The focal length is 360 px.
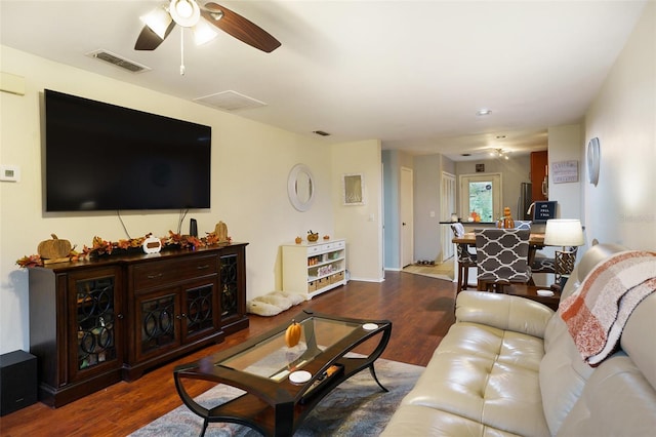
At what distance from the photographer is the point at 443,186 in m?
8.23

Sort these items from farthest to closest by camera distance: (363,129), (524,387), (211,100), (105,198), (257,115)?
(363,129) > (257,115) > (211,100) > (105,198) > (524,387)

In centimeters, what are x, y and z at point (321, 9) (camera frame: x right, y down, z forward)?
(-4, -117, 204)

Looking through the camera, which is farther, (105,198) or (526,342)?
(105,198)

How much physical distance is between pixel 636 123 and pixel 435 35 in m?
1.41

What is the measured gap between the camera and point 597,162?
359 cm

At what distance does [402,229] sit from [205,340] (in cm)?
494

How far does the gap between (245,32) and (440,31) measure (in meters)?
1.25

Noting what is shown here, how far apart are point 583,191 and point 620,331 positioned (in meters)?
4.35

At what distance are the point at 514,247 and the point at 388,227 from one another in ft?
11.5

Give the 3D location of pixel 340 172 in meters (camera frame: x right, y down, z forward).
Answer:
(0.22, -0.79, 6.28)

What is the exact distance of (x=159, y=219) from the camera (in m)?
3.46

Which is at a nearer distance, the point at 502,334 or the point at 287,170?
the point at 502,334

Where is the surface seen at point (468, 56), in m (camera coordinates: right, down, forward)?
(1.06, -1.21, 2.72)

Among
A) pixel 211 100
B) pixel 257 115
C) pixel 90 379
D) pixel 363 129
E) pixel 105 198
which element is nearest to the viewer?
pixel 90 379

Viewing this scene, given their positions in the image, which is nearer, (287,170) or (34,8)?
(34,8)

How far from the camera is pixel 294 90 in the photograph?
3.44 meters

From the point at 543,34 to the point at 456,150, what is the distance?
16.9 ft

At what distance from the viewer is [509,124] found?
4.98 metres

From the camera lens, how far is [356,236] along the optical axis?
6.22 m

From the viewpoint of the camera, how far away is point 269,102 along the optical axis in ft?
12.4

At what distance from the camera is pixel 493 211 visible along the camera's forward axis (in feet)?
29.8

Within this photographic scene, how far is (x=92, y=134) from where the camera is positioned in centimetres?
281
